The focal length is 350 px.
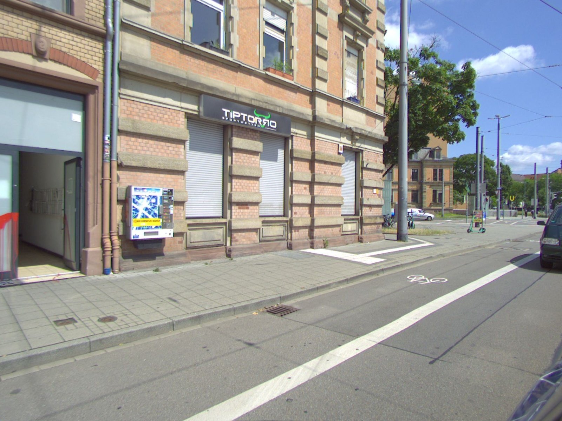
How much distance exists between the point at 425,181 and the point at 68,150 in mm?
72846

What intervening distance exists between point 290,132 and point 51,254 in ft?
23.6

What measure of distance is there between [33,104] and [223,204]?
449 centimetres

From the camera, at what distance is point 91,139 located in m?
6.55

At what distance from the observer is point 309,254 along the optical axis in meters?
9.60

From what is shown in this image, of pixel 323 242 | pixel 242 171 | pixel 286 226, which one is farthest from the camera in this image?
pixel 323 242

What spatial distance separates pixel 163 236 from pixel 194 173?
1874 millimetres

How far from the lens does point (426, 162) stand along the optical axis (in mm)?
71275

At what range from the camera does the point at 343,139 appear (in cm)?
1215

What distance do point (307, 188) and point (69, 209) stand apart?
658cm

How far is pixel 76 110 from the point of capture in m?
6.55

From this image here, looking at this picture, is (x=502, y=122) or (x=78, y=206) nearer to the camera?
(x=78, y=206)

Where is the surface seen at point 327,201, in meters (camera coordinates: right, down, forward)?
(1.51, -0.28, 11.45)

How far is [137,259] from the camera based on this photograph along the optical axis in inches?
278

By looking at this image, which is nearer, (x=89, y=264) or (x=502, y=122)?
(x=89, y=264)

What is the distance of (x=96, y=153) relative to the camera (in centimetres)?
658

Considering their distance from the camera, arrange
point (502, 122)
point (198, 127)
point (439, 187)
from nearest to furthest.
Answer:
1. point (198, 127)
2. point (502, 122)
3. point (439, 187)

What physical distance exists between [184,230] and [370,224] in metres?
7.92

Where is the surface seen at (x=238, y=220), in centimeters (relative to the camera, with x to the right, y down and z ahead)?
(-111, 25, 900)

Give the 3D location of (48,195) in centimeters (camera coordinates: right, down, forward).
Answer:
(-606, -37, 891)

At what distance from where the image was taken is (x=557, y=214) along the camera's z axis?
1035 cm

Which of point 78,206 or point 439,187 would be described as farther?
point 439,187

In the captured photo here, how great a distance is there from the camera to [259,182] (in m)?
9.96
